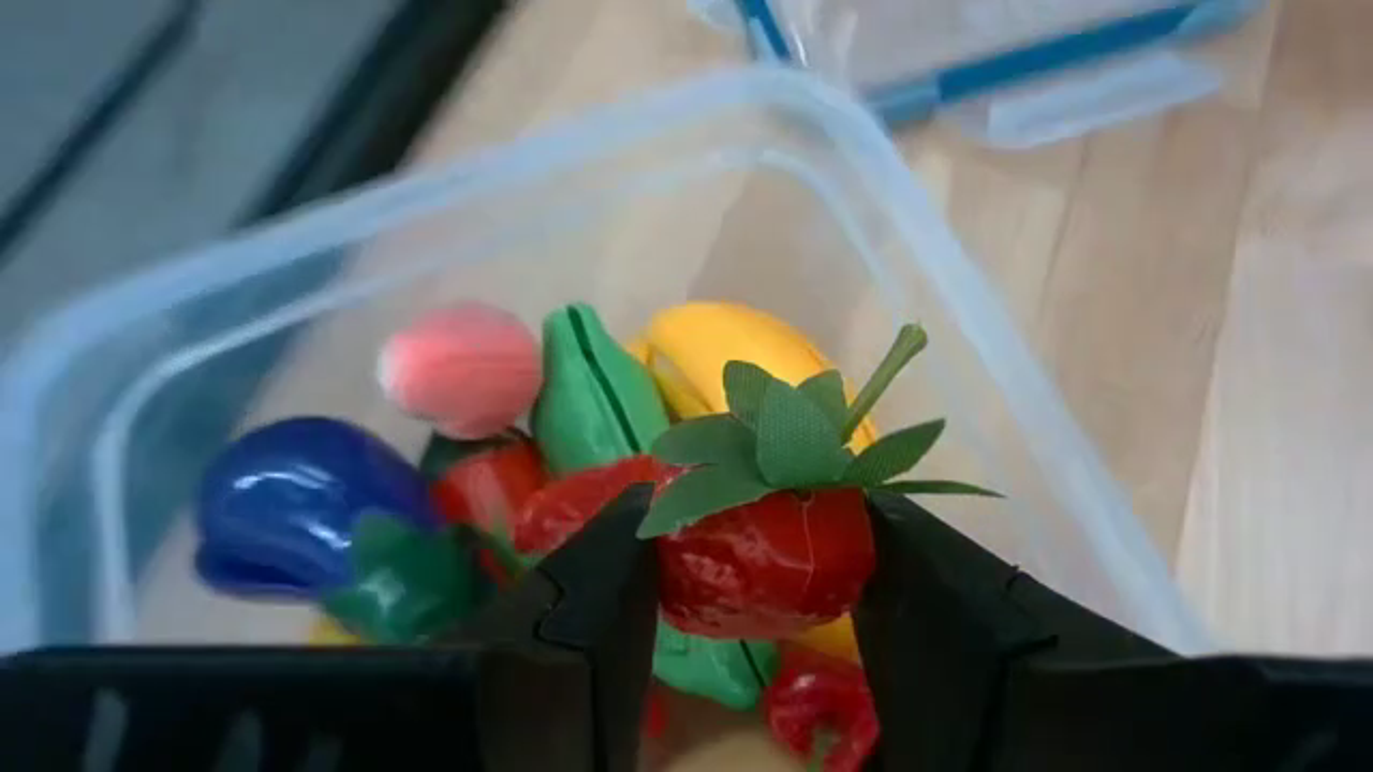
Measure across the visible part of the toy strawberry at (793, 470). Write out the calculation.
Actual span ≈ 3.6 cm
Opposite edges: (745, 362), (852, 603)
Apparent span = √((852 - 745)² + (603 - 362)²) = 264 px
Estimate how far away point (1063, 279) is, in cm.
19.3
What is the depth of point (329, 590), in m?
0.118
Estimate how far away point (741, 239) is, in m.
0.200
